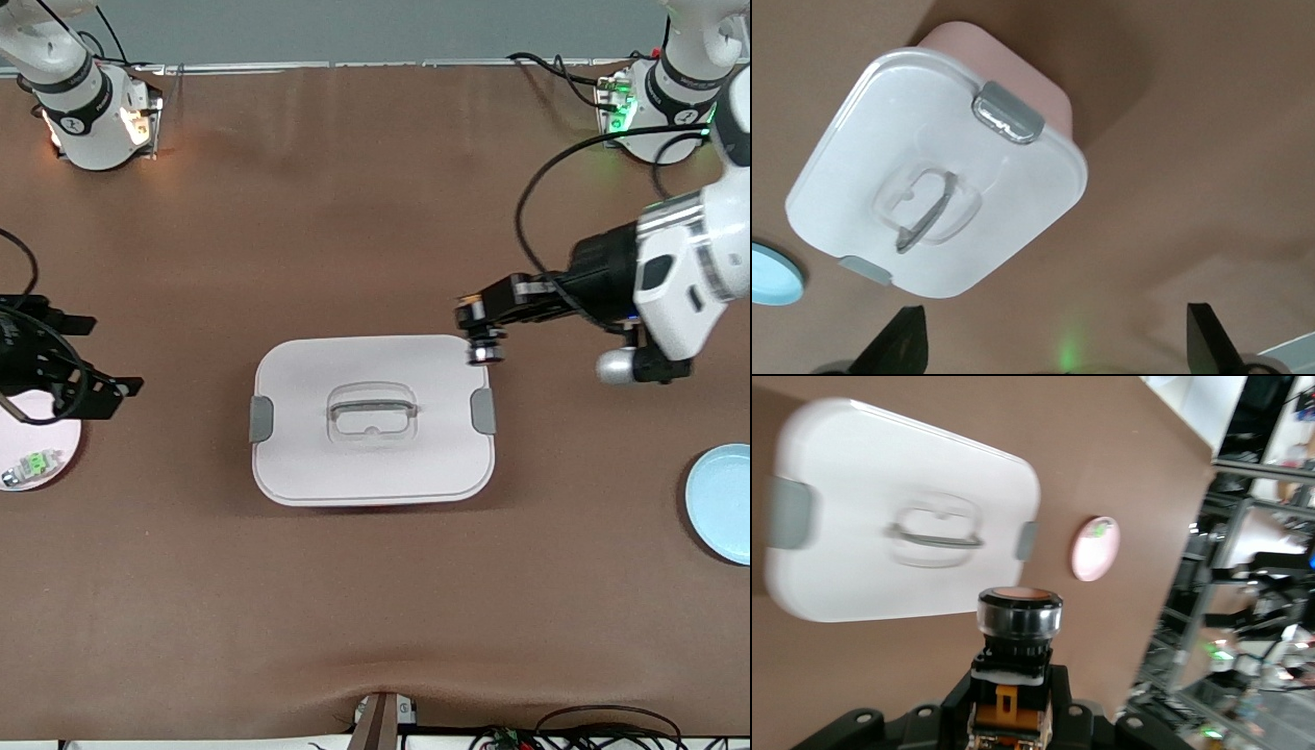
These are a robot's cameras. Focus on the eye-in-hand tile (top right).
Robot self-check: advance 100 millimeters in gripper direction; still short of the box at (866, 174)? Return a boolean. true
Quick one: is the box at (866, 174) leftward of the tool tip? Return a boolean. true
